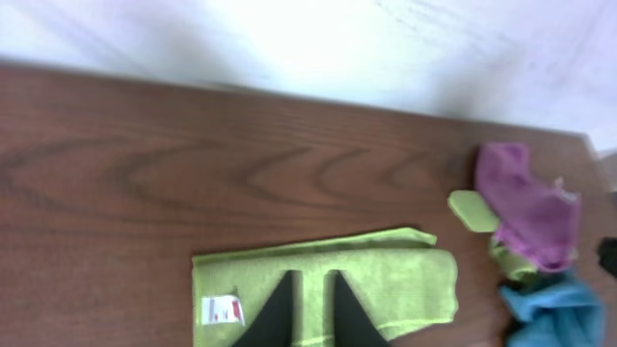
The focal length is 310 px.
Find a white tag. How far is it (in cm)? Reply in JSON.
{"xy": [222, 307], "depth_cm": 26.1}
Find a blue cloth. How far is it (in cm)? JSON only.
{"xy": [557, 308], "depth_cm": 43.6}
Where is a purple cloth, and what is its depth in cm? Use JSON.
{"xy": [536, 208], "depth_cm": 43.1}
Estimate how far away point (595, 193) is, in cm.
68.2
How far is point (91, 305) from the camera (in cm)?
24.3
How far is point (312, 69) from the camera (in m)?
0.381
